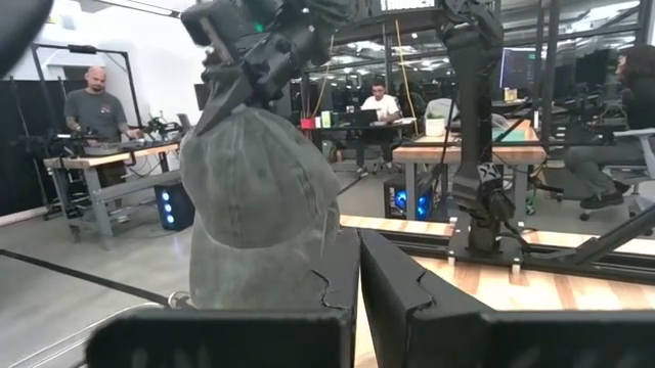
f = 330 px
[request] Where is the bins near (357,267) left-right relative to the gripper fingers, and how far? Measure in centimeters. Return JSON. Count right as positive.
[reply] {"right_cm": -0.3}
